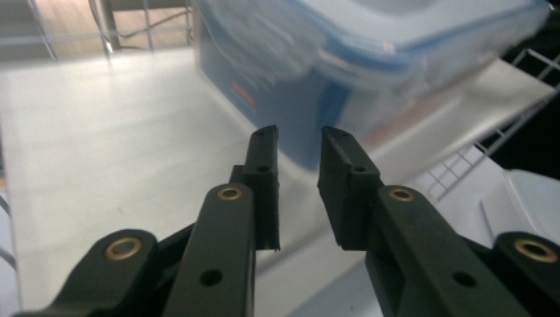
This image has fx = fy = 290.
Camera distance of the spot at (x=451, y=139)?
18.2 cm or so.
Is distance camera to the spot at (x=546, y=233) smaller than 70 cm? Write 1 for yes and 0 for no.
1
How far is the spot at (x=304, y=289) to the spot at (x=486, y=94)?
My estimate is 23.9 cm.
